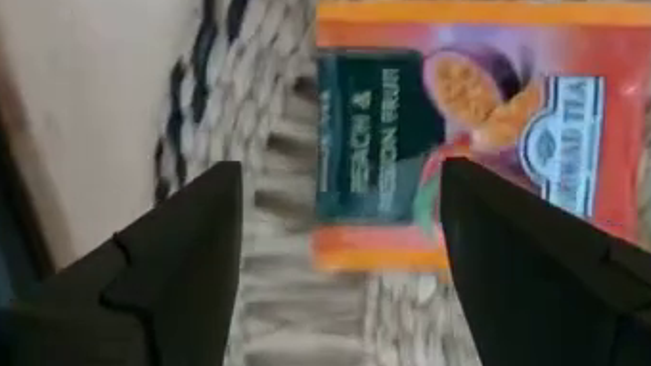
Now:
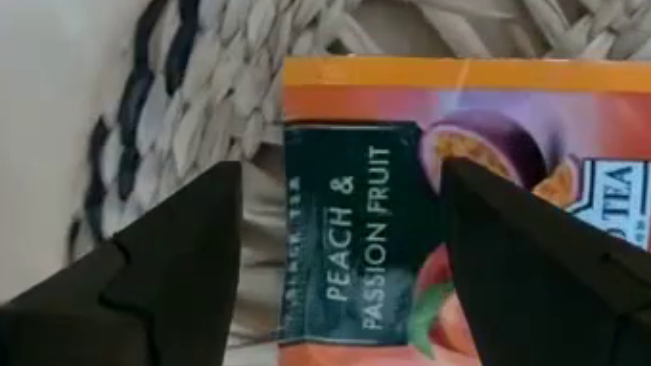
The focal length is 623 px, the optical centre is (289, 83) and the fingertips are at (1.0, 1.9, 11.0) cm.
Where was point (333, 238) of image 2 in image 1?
[355, 140]
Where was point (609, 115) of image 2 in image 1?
[568, 43]
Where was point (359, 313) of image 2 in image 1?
[376, 199]
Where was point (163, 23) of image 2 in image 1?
out of view
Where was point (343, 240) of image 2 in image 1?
[363, 141]
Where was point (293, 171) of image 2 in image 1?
[325, 87]
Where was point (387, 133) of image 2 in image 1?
[397, 60]
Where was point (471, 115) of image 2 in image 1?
[462, 45]
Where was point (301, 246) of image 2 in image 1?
[330, 146]
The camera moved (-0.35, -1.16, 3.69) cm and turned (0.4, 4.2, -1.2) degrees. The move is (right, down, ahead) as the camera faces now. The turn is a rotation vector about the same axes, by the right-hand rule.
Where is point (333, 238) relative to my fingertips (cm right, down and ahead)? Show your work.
In image 1: (355, 140)
Lens distortion: small
Corrected for the turn = (355, 140) rotated by (-0.4, -4.2, 1.2) degrees = (308, 145)
Disparity in y = 145 - 238 = -93 px
Pixels from centre = 145 - 83 = 62 px
Depth = (focal length * move down - pixels from centre * move ahead) / disparity = (623 * (-1.16) - 62 * 3.69) / (-93) = (-722.68 - 228.78) / (-93) = -951.46 / (-93) = 10.2 cm
Right of the camera = (x - centre x) * depth / focal length = (333 - 289) * 10.2 / 623 = 0.7 cm
Down from the camera = (y - centre y) * depth / focal length = (238 - 83) * 10.2 / 623 = 2.5 cm
Offset = (right, down, depth) - fingertips = (0.7, 2.5, 10.2) - (1.0, 1.9, 11.0) = (-0.3, 0.6, -0.8) cm
Between the fingers? yes
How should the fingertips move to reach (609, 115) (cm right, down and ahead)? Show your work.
In image 1: (568, 43)
Lens distortion: small
Corrected for the turn = (568, 43) rotated by (-0.4, -4.2, 1.2) degrees = (515, 54)
Disparity in x = 515 - 609 = -94 px
Pixels from centre = 515 - 289 = 226 px
Depth = (focal length * move right - pixels from centre * move ahead) / disparity = (623 * (-0.35) - 226 * 3.69) / (-94) = (-218.05 - 833.94) / (-94) = -1051.99 / (-94) = 11.2 cm
Right of the camera = (x - centre x) * depth / focal length = (609 - 289) * 11.2 / 623 = 5.8 cm
Down from the camera = (y - centre y) * depth / focal length = (115 - 83) * 11.2 / 623 = 0.6 cm
Offset = (right, down, depth) - fingertips = (5.8, 0.6, 11.2) - (1.0, 1.9, 11.0) = (4.8, -1.3, 0.2) cm
Between the fingers? maybe
